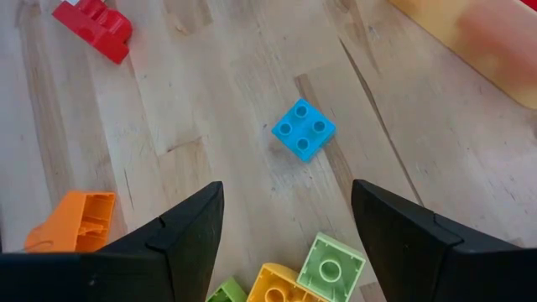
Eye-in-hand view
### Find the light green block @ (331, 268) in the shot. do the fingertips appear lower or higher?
higher

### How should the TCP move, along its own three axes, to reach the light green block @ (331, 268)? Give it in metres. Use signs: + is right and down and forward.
+0.029, +0.073, +0.037

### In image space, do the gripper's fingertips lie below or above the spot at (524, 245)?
above

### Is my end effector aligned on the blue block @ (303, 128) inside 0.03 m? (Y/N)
Y

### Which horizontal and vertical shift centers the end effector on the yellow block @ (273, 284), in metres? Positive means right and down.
-0.007, +0.088

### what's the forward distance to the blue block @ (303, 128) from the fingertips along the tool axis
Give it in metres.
0.082

